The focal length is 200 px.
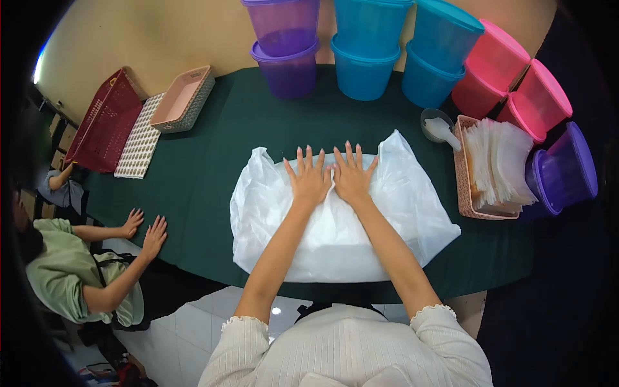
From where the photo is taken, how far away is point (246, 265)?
35.3 cm

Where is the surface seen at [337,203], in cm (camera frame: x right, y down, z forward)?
(4.5, 3.2, 38.9)

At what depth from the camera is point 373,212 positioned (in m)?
0.378

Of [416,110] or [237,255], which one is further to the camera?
[416,110]

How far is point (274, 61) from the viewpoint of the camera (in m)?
0.476

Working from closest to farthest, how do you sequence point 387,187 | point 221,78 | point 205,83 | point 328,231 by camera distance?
1. point 328,231
2. point 387,187
3. point 205,83
4. point 221,78

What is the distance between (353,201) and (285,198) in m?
0.142

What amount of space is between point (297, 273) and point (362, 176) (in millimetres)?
245

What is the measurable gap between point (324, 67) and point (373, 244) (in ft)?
2.062

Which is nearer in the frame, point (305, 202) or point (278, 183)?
point (305, 202)

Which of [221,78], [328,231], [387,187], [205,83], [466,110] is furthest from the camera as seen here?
[221,78]

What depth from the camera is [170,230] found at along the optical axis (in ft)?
1.636

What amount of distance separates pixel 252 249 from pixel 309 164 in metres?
0.219

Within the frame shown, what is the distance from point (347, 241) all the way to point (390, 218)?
4.58 inches

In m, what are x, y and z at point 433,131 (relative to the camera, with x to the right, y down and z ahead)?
(0.356, -0.169, 0.499)

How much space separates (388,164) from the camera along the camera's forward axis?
0.415 meters

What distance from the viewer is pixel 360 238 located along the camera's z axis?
0.349m

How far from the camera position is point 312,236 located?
352mm

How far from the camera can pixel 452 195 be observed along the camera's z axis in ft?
1.537

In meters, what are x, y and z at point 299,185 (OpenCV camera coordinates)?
(-0.030, -0.005, 0.406)

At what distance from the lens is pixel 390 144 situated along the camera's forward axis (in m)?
0.421

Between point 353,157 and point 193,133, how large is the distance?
0.578 m

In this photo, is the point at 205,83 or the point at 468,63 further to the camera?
the point at 205,83
